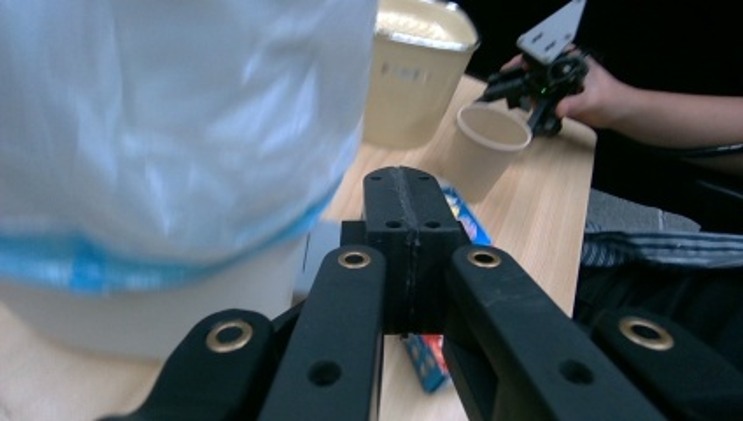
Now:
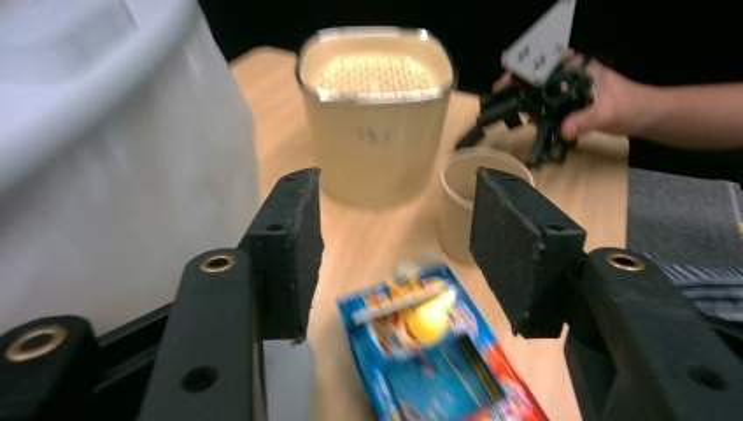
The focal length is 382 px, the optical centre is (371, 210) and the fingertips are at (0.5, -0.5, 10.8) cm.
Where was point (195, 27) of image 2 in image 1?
out of view
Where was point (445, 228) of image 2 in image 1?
[452, 166]
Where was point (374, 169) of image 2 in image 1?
[394, 107]
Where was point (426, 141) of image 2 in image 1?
[444, 91]
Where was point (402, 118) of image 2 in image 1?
[427, 63]
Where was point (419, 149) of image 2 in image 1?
[435, 99]
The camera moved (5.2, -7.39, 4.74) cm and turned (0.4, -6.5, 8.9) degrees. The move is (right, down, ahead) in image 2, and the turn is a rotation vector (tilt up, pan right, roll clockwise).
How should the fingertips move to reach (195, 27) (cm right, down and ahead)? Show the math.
Same point in image 1: out of view, so can't triangulate
Depth by eye ≈ 11.4 cm
Right of the camera = (x − centre x) × depth / focal length = (195 − 371) × 11.4 / 382 = -5.3 cm
Down from the camera = (y − centre y) × depth / focal length = (27 − 210) × 11.4 / 382 = -5.5 cm
Offset = (right, down, depth) − fingertips = (-5.3, -5.5, 11.4) − (0.5, -0.5, 10.8) = (-5.8, -5.0, 0.6) cm
If I closed now, would that point be between the fingertips? no
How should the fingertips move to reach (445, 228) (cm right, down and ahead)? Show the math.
Same point in image 1: (452, 166)
Lens distortion: small
Corrected for the turn = (452, 166) rotated by (-0.4, 6.5, -8.9) degrees = (490, 152)
Disparity in y = 152 − 228 = -76 px
Pixels from centre = 152 − 210 = -58 px
Depth = (focal length × move down − pixels from centre × move ahead) / disparity = (382 × (-7.39) − (-58) × 4.74) / (-76) = (-2822.98 − (-274.92)) / (-76) = -2548.06 / (-76) = 33.5 cm
Right of the camera = (x − centre x) × depth / focal length = (445 − 371) × 33.5 / 382 = 6.5 cm
Down from the camera = (y − centre y) × depth / focal length = (228 − 210) × 33.5 / 382 = 1.6 cm
Offset = (right, down, depth) − fingertips = (6.5, 1.6, 33.5) − (0.5, -0.5, 10.8) = (6.0, 2.1, 22.7) cm
If I closed now, would that point be between the fingertips? no
